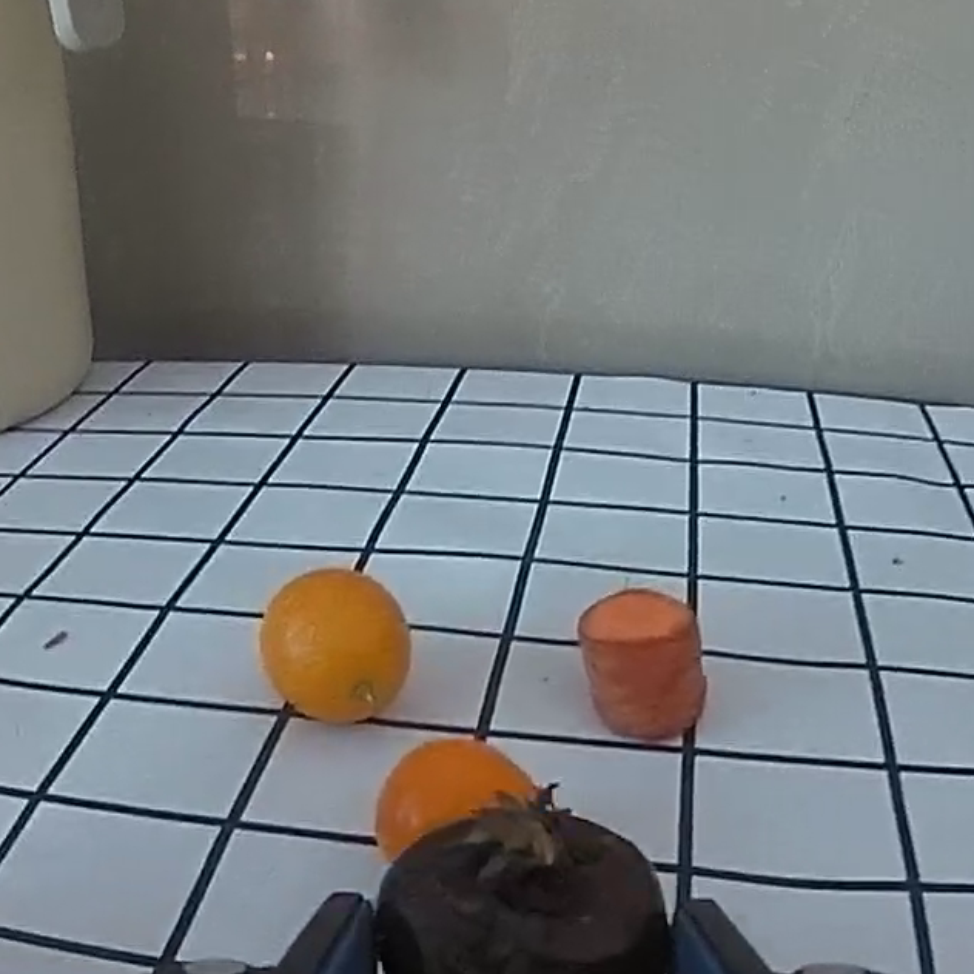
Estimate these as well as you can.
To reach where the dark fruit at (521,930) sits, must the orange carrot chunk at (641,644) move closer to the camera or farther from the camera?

closer

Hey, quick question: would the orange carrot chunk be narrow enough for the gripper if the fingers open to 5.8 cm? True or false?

true

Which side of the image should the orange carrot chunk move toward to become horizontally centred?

left

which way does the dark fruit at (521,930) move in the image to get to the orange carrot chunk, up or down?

up

